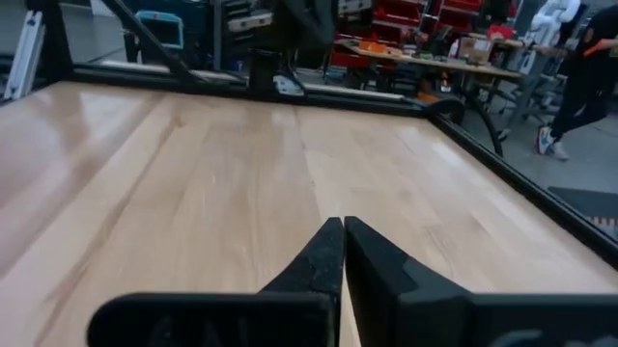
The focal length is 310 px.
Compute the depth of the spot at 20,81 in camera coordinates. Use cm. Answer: About 46.9 cm
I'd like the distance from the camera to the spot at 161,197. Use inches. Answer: About 12.1 in
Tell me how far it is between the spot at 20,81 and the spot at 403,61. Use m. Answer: About 2.751 m
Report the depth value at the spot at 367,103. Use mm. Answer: About 657 mm
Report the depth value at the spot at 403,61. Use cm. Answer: About 275.9 cm
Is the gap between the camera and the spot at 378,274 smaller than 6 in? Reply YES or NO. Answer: YES
